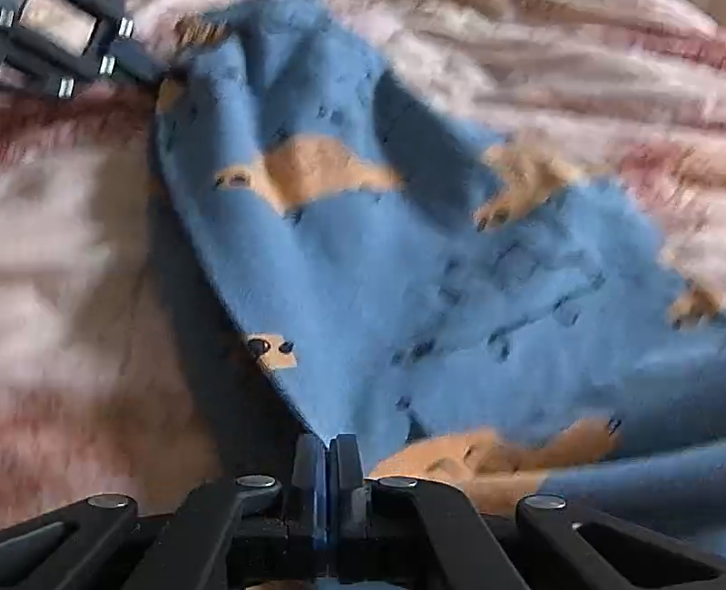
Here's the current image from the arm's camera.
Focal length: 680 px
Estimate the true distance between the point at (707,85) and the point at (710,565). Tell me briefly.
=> I'd say 0.441 meters.
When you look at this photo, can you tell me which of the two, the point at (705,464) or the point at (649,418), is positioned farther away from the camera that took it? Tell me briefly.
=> It's the point at (649,418).
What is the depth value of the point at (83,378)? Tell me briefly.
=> It's roughly 0.216 meters from the lens.
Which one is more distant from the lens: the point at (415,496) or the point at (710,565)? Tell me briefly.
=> The point at (415,496) is the farther one.
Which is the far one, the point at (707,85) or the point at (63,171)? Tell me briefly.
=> Farther: the point at (707,85)
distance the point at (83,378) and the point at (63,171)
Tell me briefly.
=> Just about 0.129 meters.
